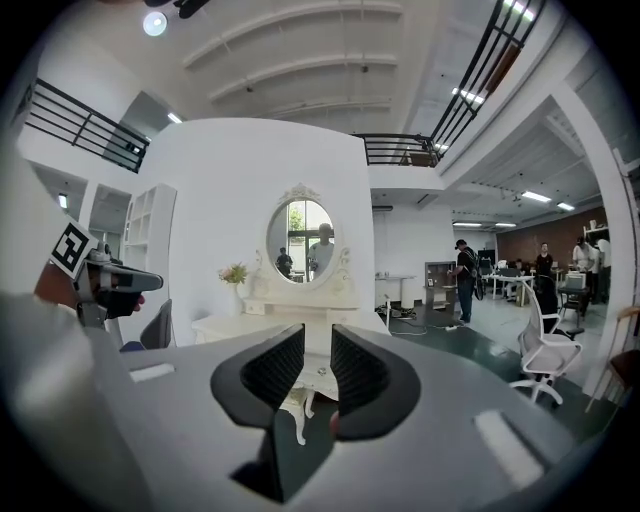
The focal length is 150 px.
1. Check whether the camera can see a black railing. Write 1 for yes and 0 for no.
1
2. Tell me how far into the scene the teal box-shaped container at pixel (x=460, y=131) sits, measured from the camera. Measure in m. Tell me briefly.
The camera can't see the teal box-shaped container from here.
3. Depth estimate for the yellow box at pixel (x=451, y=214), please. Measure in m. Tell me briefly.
I can't tell, because I don't see any yellow box.
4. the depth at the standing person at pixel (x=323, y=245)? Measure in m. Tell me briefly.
Its depth is about 1.13 meters.
